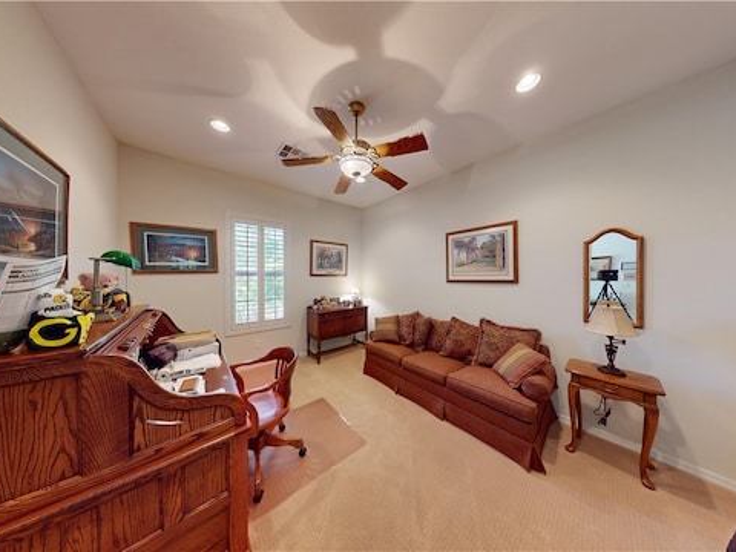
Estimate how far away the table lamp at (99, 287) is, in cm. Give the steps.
Edge pixels: (113, 251), (113, 320)
True span ≈ 32.6 cm
Span in pixels = 320 − 251 = 69 px
Focal length ≈ 250 px
Distance = focal length × true span ÷ span in pixels = 250 × 32.6 ÷ 69 = 118.1 cm
